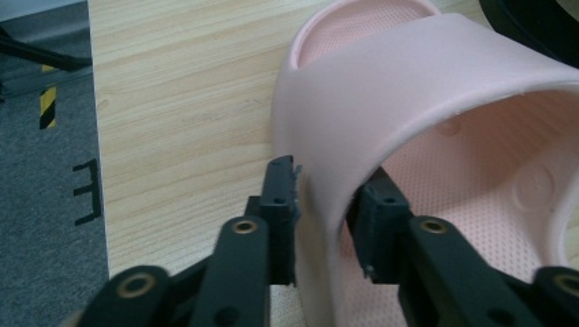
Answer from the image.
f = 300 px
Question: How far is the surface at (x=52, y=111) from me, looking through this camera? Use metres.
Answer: ~1.009 m

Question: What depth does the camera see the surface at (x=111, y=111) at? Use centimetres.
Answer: ~18.6 cm

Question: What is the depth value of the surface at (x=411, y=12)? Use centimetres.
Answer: ~16.5 cm

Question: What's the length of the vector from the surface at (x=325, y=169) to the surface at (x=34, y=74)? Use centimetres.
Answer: ~144.1 cm

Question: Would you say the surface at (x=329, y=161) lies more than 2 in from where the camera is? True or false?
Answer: true

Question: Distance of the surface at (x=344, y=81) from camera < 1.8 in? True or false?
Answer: false

